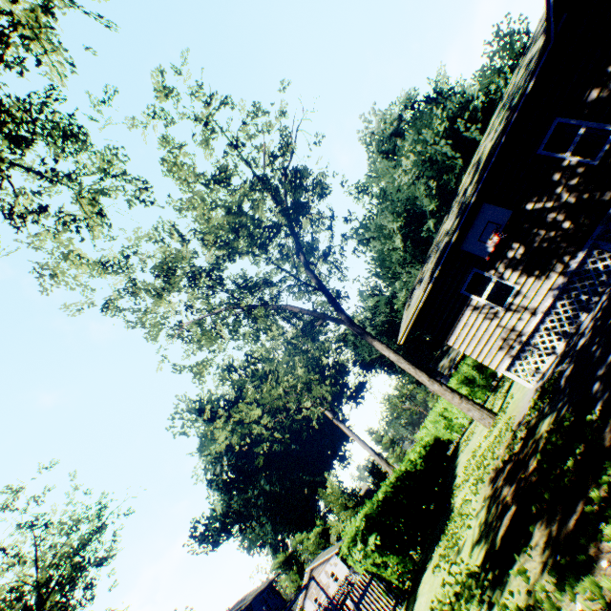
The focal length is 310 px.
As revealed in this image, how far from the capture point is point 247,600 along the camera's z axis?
35.4 metres

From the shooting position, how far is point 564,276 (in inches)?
382

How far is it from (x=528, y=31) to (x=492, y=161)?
33039 millimetres

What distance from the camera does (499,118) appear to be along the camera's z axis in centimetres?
1151

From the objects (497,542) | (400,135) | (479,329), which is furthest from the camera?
(400,135)

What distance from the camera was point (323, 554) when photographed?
171ft

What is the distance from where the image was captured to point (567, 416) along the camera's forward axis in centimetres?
565

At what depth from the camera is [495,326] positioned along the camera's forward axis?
11.2 metres

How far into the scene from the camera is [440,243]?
12.8 meters

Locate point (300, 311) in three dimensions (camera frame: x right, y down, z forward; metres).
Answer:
(-0.33, 0.39, 19.02)

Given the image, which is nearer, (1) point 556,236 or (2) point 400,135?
(1) point 556,236

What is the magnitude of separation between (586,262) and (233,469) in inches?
1553

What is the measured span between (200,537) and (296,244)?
128ft

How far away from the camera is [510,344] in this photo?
10977 mm

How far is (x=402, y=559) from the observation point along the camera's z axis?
353 inches

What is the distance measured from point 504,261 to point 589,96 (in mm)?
5024

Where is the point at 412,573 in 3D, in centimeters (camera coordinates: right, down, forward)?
(311, 777, 886)

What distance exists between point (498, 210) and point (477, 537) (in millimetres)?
9427

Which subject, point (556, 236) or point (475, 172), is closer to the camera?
point (556, 236)

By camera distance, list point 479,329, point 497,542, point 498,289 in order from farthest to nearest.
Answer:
1. point 498,289
2. point 479,329
3. point 497,542

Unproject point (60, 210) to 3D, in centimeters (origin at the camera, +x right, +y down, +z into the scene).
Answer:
(-800, -310, 998)

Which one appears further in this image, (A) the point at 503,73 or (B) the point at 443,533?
(A) the point at 503,73

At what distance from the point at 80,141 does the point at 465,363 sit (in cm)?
2773
